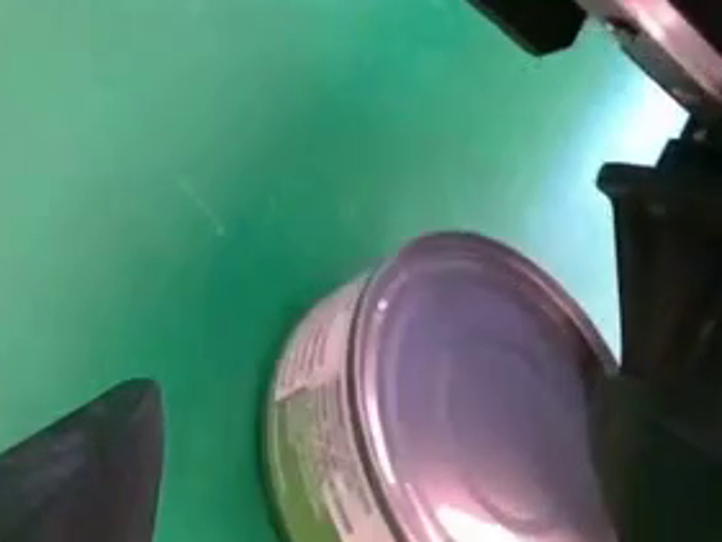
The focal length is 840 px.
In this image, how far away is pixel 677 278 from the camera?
0.173m

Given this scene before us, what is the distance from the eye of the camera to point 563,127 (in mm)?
316

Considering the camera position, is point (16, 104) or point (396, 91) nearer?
point (16, 104)

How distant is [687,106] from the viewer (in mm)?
159

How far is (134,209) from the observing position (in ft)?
0.554

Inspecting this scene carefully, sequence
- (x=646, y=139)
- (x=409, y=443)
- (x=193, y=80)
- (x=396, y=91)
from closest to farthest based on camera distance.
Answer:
(x=409, y=443) → (x=193, y=80) → (x=396, y=91) → (x=646, y=139)

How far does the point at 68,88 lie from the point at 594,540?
0.137 m

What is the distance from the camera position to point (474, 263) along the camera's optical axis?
0.169 m

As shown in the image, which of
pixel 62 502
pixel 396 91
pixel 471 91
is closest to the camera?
pixel 62 502

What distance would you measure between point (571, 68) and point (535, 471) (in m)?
0.230

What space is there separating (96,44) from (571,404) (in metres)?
0.128

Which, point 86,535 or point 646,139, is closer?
point 86,535

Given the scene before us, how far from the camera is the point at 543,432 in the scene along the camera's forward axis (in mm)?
162

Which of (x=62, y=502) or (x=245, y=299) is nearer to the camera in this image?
(x=62, y=502)

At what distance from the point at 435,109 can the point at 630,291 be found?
0.102m

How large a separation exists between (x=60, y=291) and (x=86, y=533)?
8.1cm

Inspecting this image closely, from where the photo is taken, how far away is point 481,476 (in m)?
0.147

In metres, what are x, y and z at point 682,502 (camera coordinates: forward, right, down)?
(0.087, 0.033, 0.024)

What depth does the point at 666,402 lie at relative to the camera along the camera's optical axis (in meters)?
0.097

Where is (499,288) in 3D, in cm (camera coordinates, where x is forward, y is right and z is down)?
(17.1, 2.8, 0.4)

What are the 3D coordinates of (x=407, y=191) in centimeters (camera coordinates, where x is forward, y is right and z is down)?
(23.3, 1.2, -2.2)

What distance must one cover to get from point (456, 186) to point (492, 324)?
92 millimetres

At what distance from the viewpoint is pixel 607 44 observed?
15.10 inches
